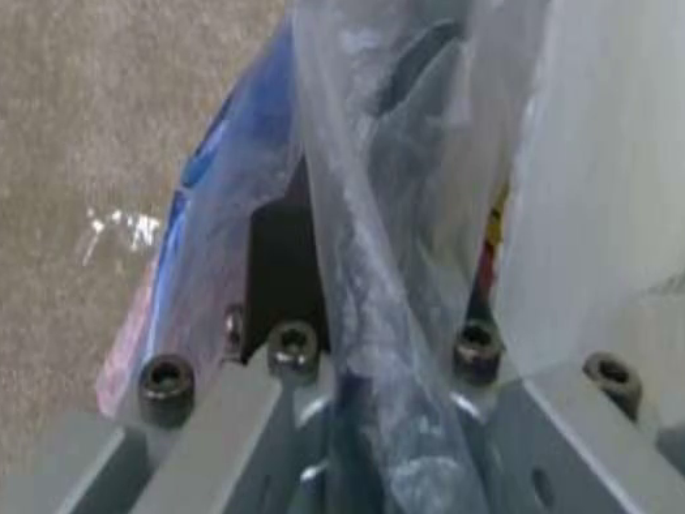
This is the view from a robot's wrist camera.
What's the camera's distance to the spot at 525,444 in cm?
=> 8.9 cm
In this picture, how far from the camera is the spot at 146,85 in cm?
=> 56.4 cm
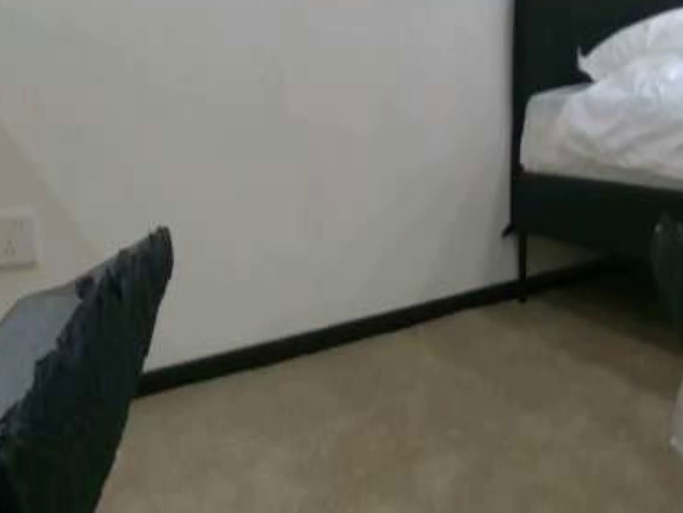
What's the camera's distance to the spot at 613,327 in cm?
=> 170.2 cm
In this picture, how far from the camera is the spot at 343,114 in cm?
=> 165.9 cm
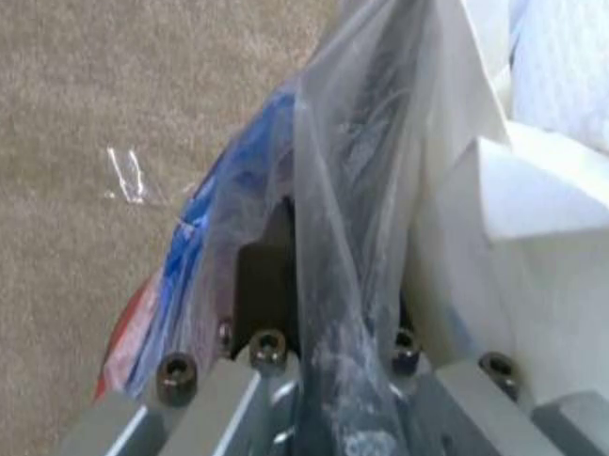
What's the camera's distance to the spot at 83,381 in cm?
=> 40.5 cm
In this picture, how far from the camera is the spot at 263,29 in cm?
=> 65.6 cm
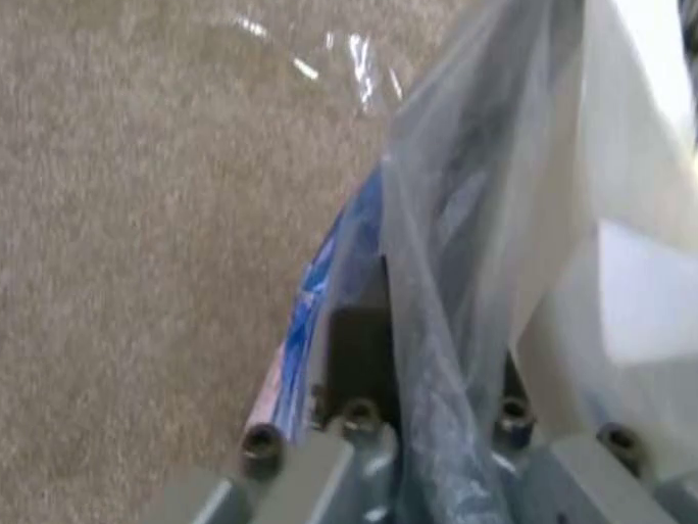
What's the camera's distance to the spot at 212,453 in cm?
=> 30.3 cm
In this picture, how far from the camera is the spot at 112,407 in cm?
=> 29.3 cm
